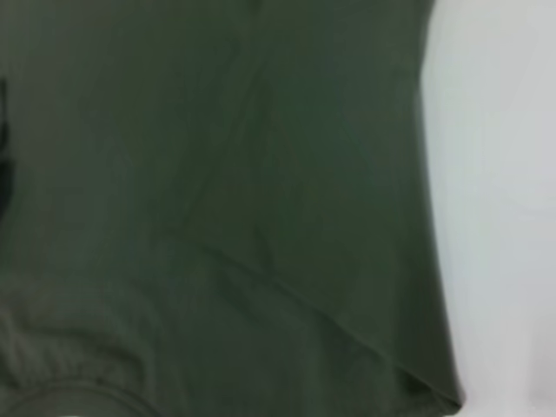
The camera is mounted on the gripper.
Quick one: the surface at <384, 114> or the surface at <129, 129>, which is farther out from the camera?
surface at <129, 129>

distance camera the shirt @ <217, 217>
[millimetres] Digits only.
328

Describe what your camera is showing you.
A blurry close-up of dark green fabric with folds and creases, lying against a plain white surface on the right.

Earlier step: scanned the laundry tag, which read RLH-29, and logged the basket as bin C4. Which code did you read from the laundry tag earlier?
The laundry tag read RLH-29.

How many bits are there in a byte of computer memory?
Eight bits

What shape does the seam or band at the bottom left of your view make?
It makes a curved arc.

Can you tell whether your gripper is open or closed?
No, too little of the gripper can be seen to tell whether it is open or closed.

